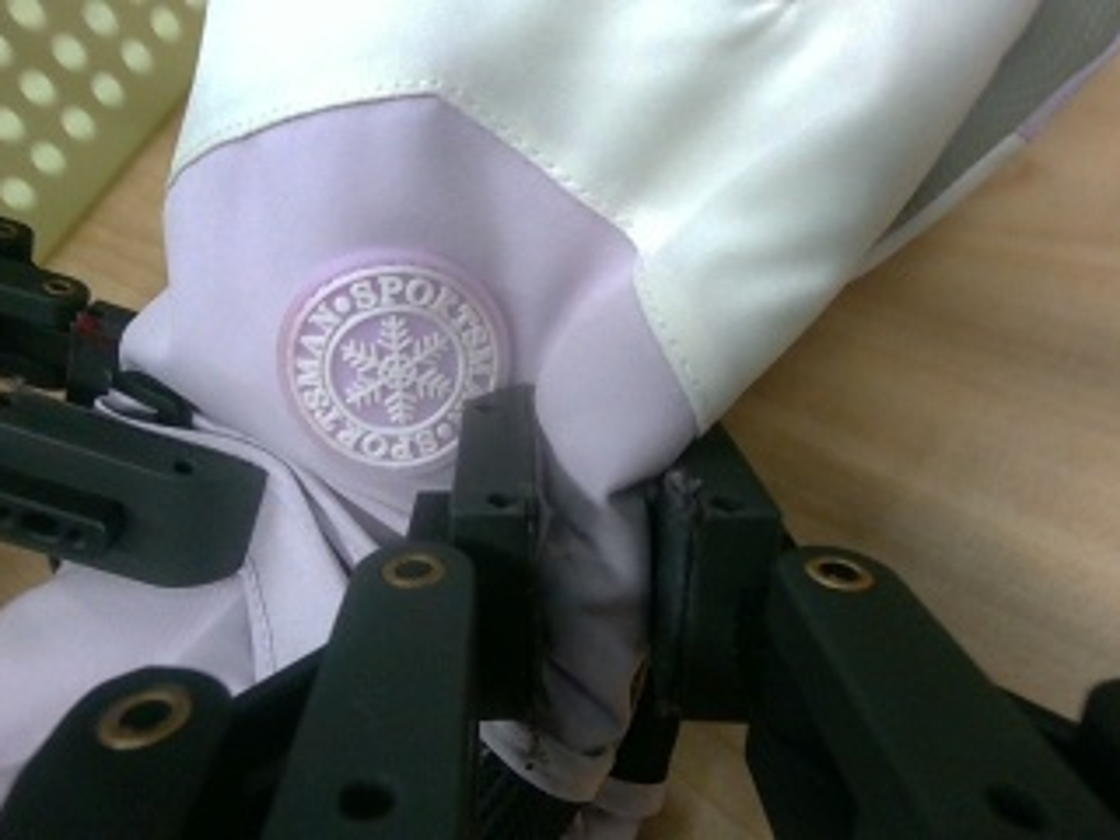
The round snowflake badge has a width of 22mm.
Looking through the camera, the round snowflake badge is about 91mm away.
